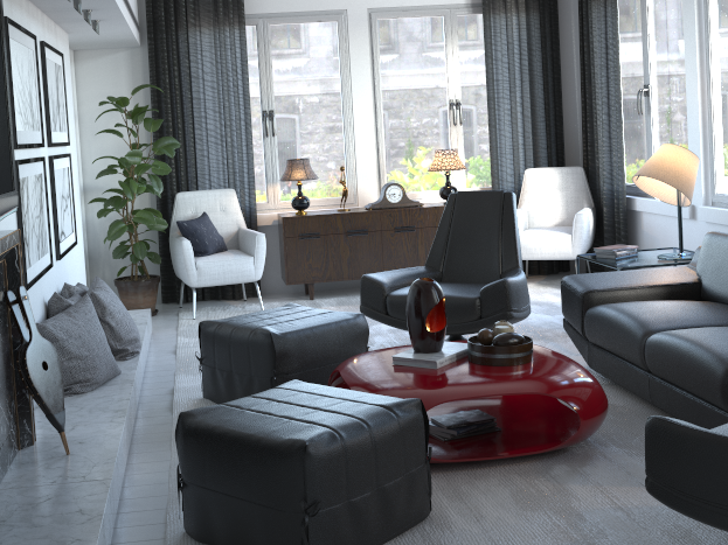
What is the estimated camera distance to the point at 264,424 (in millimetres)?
3012

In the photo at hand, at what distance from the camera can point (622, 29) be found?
24.0 ft

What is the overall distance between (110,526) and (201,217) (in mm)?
4170

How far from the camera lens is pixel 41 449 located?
3.61 m

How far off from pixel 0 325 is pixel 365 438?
4.31ft

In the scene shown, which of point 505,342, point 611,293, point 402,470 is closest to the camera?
point 402,470

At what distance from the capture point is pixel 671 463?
102 inches

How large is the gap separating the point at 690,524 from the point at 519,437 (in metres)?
0.95

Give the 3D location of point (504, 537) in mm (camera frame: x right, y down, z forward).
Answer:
(399, 757, 3071)

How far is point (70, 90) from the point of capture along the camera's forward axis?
6.14 m

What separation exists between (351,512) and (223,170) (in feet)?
15.8

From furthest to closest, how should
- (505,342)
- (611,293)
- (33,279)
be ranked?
(611,293) > (33,279) > (505,342)

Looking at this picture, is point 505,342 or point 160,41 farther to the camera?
point 160,41

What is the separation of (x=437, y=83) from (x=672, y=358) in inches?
169

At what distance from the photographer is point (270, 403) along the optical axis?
3218mm

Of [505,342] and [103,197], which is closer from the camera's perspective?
[505,342]

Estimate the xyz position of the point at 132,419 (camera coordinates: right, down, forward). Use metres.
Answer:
(-0.96, 0.61, 4.31)

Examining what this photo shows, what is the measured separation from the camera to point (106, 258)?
297 inches

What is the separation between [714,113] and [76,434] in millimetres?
4199

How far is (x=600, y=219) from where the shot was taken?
302 inches

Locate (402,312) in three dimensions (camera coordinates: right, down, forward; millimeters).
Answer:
(190, 195, 5212)

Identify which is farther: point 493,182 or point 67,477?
point 493,182

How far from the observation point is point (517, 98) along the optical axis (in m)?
7.79
